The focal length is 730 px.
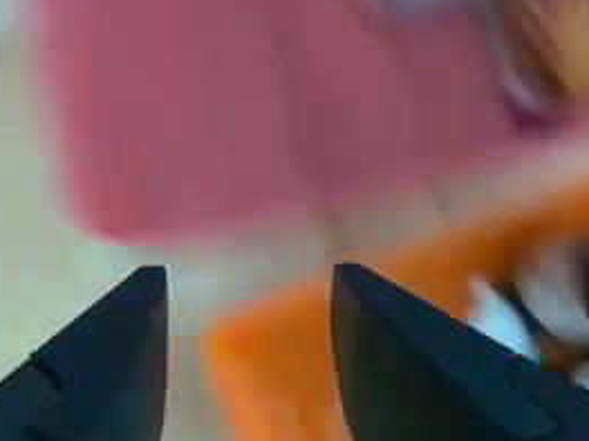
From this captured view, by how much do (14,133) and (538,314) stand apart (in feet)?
0.632

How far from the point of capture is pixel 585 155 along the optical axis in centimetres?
28.0

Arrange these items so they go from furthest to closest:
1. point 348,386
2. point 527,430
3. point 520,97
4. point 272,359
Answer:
1. point 520,97
2. point 272,359
3. point 348,386
4. point 527,430

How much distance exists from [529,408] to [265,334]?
15.7cm

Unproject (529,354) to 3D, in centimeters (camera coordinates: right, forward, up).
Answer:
(7.5, 25.0, -4.3)

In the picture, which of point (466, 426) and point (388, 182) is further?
point (388, 182)

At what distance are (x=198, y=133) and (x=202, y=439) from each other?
0.110 m

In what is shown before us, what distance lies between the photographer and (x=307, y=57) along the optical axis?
27.6cm

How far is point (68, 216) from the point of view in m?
0.262

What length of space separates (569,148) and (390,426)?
8.58 inches

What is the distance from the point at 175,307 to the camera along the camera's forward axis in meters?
0.262

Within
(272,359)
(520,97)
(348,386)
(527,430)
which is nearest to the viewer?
(527,430)

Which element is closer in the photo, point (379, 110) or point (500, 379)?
point (500, 379)

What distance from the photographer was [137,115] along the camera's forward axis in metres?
0.269

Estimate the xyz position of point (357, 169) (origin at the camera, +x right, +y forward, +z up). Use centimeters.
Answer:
(2.2, 27.2, 1.9)

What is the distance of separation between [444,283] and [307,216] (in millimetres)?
53

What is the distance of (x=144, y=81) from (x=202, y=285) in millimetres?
80

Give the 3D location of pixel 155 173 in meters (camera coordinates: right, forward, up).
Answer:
(-0.052, 0.267, 0.018)

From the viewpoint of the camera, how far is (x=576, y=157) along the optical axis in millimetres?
280

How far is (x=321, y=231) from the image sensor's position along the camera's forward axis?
0.269 metres

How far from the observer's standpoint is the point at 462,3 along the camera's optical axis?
28.2cm

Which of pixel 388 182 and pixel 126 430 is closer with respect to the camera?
pixel 126 430

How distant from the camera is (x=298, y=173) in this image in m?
0.271
